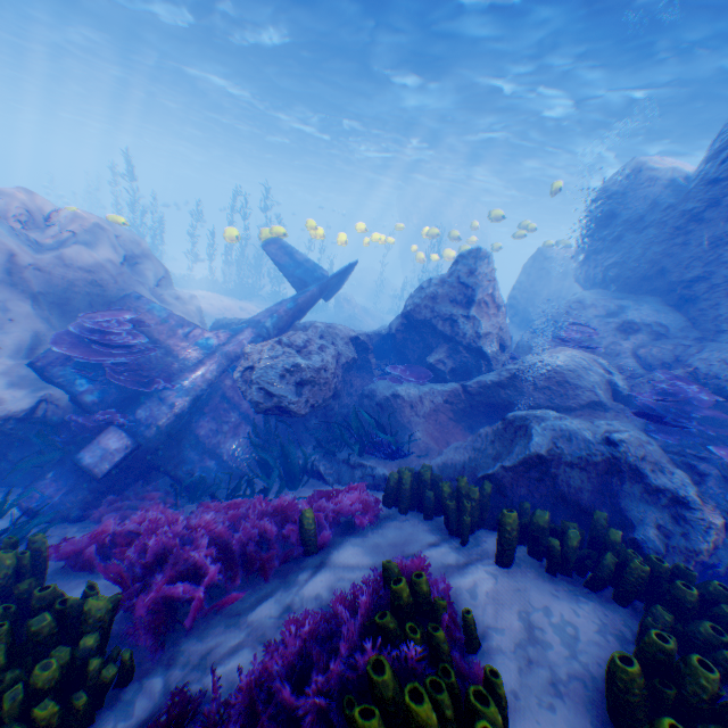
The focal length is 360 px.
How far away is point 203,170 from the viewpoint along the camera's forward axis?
53.8 metres

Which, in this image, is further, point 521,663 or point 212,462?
point 212,462

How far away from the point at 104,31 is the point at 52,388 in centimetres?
2149

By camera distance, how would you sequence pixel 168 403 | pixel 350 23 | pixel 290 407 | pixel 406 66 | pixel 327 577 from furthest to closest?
pixel 406 66
pixel 350 23
pixel 168 403
pixel 290 407
pixel 327 577

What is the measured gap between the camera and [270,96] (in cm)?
2203

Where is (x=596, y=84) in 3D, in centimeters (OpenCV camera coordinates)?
(930, -1116, 1455)

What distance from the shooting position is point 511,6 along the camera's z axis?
11.4 metres

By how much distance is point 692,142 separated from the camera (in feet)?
57.8

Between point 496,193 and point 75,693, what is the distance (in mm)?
39460

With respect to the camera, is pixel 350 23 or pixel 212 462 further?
pixel 350 23

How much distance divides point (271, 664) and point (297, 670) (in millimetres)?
200

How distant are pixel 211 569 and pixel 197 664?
0.76m

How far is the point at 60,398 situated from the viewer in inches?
275

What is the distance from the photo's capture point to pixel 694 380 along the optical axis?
6.90 m

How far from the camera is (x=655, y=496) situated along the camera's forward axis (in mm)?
4375

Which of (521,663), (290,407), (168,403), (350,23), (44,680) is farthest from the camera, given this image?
(350,23)

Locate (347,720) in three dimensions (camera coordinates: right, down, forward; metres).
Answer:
(-0.09, 2.02, 2.06)

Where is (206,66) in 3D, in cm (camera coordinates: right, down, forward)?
(-855, -1615, 1977)

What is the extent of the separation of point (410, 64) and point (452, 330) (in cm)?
1397

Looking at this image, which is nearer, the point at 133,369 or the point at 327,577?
the point at 327,577

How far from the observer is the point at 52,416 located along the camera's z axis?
270 inches

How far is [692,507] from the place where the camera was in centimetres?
421

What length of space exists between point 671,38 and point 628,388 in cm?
1223
